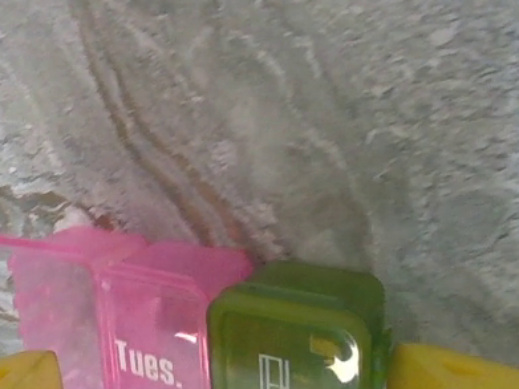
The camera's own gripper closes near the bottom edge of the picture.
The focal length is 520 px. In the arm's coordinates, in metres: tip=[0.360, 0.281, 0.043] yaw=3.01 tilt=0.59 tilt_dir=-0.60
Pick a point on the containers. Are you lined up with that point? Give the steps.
Containers: at (218, 367)
Spot straight below the gripper: (225, 372)
Offset right in the image ≈ -0.001 m
Offset up in the image ≈ 0.001 m
Image right, in the arm's axes = (cos(yaw), sin(yaw)) = (cos(3.01), sin(3.01)) = (-0.991, 0.131)
Image up, in the arm's axes = (-sin(yaw), cos(yaw)) = (-0.131, -0.991)
Move = offset right * image right + offset up * image up = -0.001 * (-0.991, 0.131) + 0.001 * (-0.131, -0.991) = (0.001, -0.001) m
Goal = tip + move = (0.360, 0.281) + (0.001, -0.001) = (0.361, 0.280) m
Distance to move = sqrt(0.001^2 + (-0.001)^2) = 0.001 m
Lined up (within 0.02 m)? 0.001 < 0.02, so yes
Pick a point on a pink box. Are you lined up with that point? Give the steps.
Pink box: at (145, 355)
Spot straight below the gripper: (225, 372)
Offset right in the image ≈ -0.019 m
Offset up in the image ≈ -0.002 m
Image right, in the arm's axes = (cos(yaw), sin(yaw)) = (cos(3.01), sin(3.01)) = (-0.991, 0.131)
Image up, in the arm's axes = (-sin(yaw), cos(yaw)) = (-0.131, -0.991)
Move = offset right * image right + offset up * image up = -0.019 * (-0.991, 0.131) + (-0.002) * (-0.131, -0.991) = (0.019, -0.001) m
Goal = tip + move = (0.360, 0.281) + (0.019, -0.001) = (0.379, 0.280) m
Distance to move = sqrt(0.019^2 + (-0.001)^2) = 0.019 m
Lined up (within 0.02 m)? 0.019 < 0.02, so yes
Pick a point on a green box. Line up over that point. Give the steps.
Green box: at (297, 380)
Spot straight below the gripper: (225, 372)
Offset right in the image ≈ 0.014 m
Offset up in the image ≈ 0.003 m
Image right, in the arm's axes = (cos(yaw), sin(yaw)) = (cos(3.01), sin(3.01)) = (-0.991, 0.131)
Image up, in the arm's axes = (-sin(yaw), cos(yaw)) = (-0.131, -0.991)
Move = offset right * image right + offset up * image up = 0.014 * (-0.991, 0.131) + 0.003 * (-0.131, -0.991) = (-0.014, -0.001) m
Goal = tip + move = (0.360, 0.281) + (-0.014, -0.001) = (0.346, 0.280) m
Distance to move = sqrt((-0.014)^2 + (-0.001)^2) = 0.014 m
Lined up already (within 0.02 m)? 0.014 < 0.02, so yes
